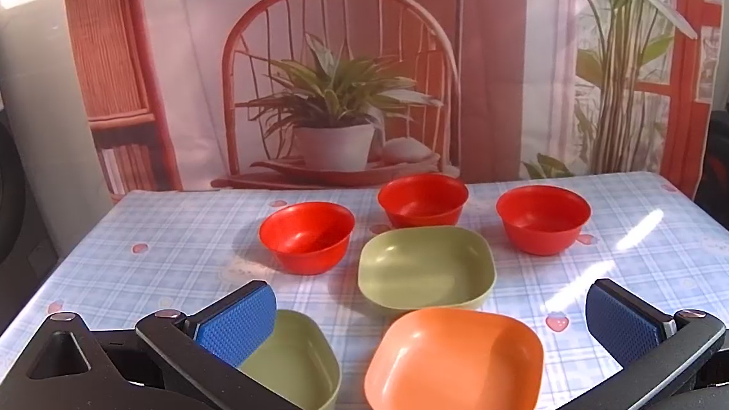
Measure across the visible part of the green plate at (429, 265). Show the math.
True size ≈ 15.7 cm
Opposite edges: (358, 272), (493, 265)
Size in the image = √((493 − 358)² + (272 − 265)²) = 135 px
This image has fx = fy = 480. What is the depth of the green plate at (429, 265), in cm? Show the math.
Depth = focal length × true size ÷ size in the image = 480 × 15.7 ÷ 135 = 55.8 cm
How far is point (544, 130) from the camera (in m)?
0.89
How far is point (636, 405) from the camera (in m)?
0.06
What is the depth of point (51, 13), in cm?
105.1
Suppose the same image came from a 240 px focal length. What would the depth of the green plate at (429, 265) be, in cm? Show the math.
Depth = focal length × true size ÷ size in the image = 240 × 15.7 ÷ 135 = 27.9 cm
